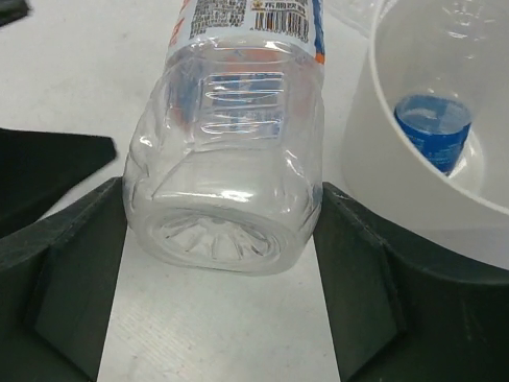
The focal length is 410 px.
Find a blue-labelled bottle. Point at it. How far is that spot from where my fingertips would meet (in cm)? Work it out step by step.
Where the fingertips would meet: pixel (219, 190), depth ≈ 14.9 cm
Blue-labelled bottle: pixel (430, 129), depth ≈ 35.6 cm
Forward = object depth − fingertip depth = 35.6 − 14.9 = 20.7 cm
Right of the fingertips ≈ 18.0 cm
Down from the fingertips ≈ -2.6 cm
Straight-line distance = √(forward² + right² + down²) = √(20.7² + 18.0² + (-2.6)²) = 27.6 cm
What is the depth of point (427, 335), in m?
0.07
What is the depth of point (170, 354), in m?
0.43
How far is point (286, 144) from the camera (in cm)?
12.9
